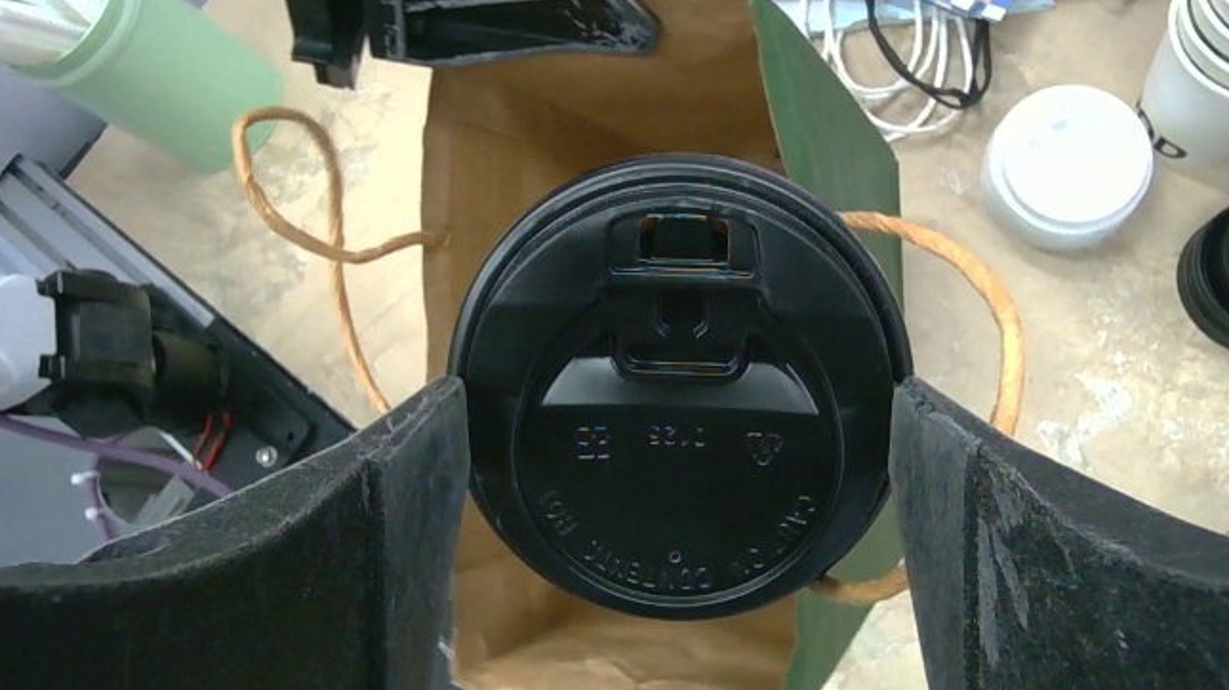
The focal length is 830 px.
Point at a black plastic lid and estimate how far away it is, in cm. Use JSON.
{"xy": [683, 347], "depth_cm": 14.5}
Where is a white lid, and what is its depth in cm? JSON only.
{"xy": [1069, 138], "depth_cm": 47.3}
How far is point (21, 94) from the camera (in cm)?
66.9
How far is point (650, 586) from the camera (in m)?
0.15
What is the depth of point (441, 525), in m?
0.12
